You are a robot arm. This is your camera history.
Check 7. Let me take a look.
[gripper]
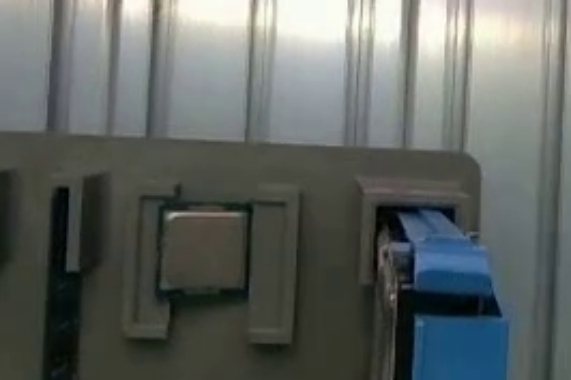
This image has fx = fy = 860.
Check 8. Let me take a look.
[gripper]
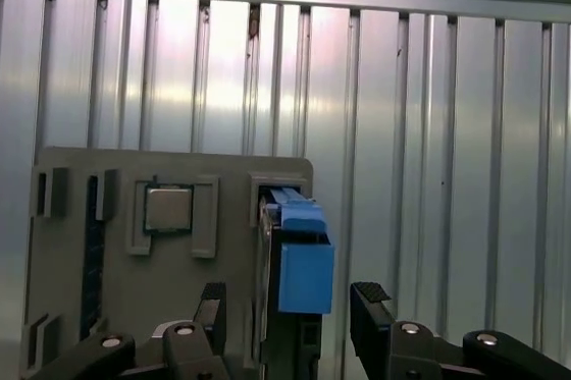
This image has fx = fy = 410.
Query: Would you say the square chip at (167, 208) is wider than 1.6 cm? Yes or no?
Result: yes
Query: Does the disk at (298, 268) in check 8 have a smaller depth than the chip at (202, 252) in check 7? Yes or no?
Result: yes
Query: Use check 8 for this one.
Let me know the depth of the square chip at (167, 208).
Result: 29.5 cm
